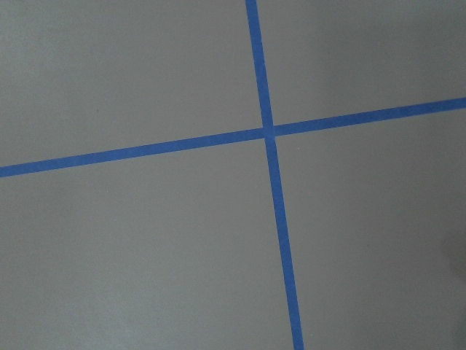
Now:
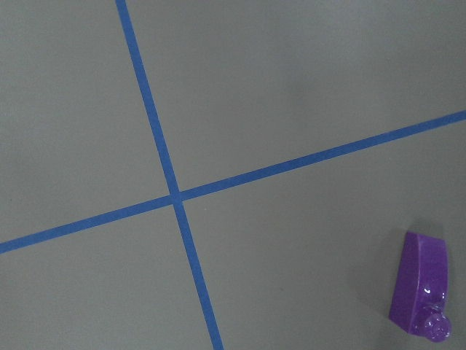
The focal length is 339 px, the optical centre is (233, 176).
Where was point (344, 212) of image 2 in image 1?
[452, 173]
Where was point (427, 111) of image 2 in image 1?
out of view
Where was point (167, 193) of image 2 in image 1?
[260, 126]
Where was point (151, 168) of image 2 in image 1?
[247, 96]
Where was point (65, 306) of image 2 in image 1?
[141, 227]
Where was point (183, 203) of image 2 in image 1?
[276, 138]
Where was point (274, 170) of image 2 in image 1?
[381, 116]
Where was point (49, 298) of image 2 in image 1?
[126, 217]
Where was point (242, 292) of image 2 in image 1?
[324, 241]
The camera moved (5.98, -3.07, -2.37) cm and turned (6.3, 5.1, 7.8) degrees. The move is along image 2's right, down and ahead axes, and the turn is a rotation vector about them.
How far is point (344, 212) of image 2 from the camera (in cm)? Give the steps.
Match in image 1: (452, 173)
Lens distortion: small
Without the rotation = (452, 173) rotated by (-6.3, -5.1, -7.8) degrees = (412, 183)
Shift in x = 412 - 344 = 68 px
Pixels from centre = 412 - 233 = 179 px
Depth = (focal length * move right - pixels from centre * move ahead) / shift = (339 * 5.98 - 179 * (-2.37)) / 68 = (2027.22 - (-424.23)) / 68 = 2451.45 / 68 = 36.1 cm
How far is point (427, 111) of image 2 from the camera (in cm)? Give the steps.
Match in image 1: out of view, so can't triangulate
Estimated depth ≈ 36.4 cm
